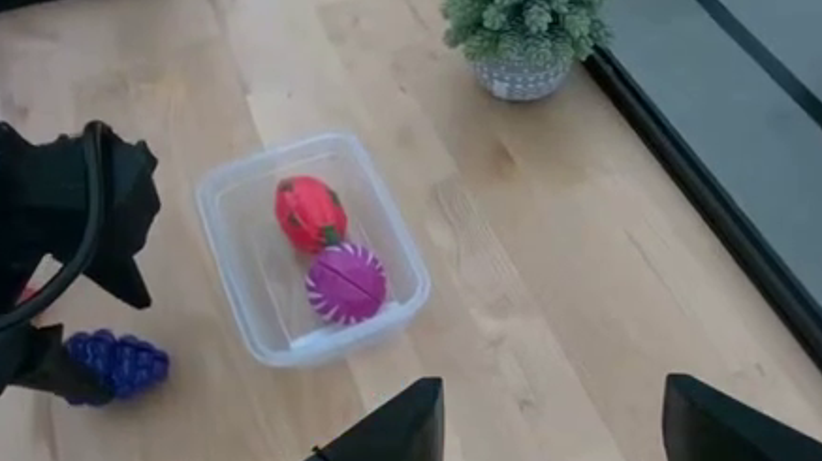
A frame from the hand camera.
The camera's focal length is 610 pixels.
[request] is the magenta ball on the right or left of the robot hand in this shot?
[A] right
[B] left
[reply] B
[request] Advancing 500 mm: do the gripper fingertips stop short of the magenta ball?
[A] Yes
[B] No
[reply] B
